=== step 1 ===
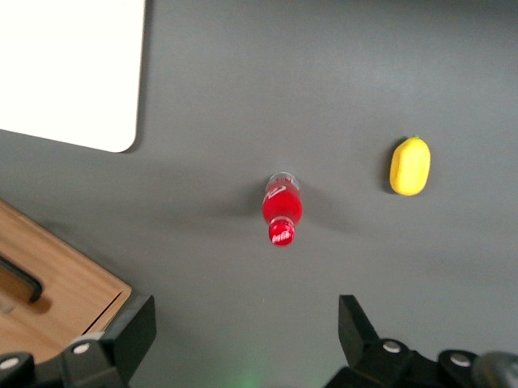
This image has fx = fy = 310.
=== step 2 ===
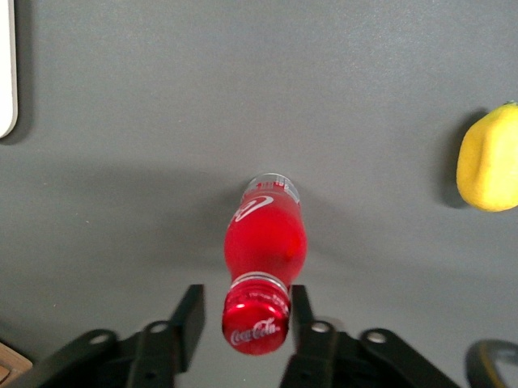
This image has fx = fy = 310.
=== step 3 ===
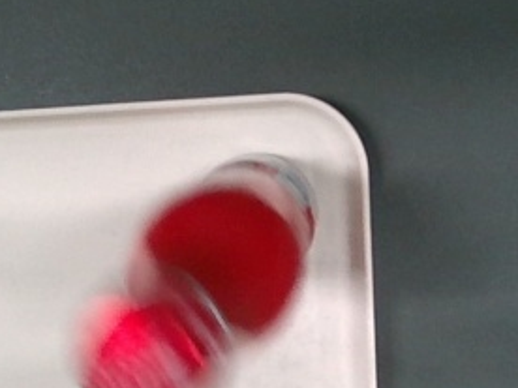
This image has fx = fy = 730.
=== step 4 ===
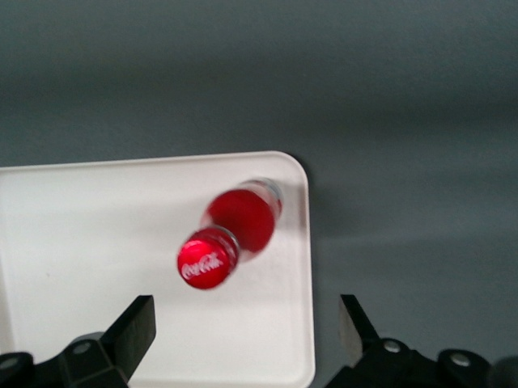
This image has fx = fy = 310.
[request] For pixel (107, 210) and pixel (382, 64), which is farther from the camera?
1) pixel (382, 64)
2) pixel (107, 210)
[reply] 2
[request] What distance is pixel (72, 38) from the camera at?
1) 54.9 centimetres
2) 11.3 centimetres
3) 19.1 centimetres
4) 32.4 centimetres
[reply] 4
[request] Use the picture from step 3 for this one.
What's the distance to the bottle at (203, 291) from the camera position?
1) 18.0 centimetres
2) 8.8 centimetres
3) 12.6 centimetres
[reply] 1
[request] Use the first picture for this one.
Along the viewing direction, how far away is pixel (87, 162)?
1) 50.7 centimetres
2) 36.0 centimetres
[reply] 1
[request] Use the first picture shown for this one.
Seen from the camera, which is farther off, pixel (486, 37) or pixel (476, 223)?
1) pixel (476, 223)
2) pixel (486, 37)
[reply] 1
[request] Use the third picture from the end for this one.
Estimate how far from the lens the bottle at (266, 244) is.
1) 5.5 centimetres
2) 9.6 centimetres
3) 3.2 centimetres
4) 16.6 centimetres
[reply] 4
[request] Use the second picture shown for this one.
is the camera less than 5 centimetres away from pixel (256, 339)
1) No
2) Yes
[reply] 1
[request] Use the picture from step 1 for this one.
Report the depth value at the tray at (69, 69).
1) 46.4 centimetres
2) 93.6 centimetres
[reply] 1
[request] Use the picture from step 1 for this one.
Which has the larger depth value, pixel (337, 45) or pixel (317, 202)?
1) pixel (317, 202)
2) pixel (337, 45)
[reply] 1
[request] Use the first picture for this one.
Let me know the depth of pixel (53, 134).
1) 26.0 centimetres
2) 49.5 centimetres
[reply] 2
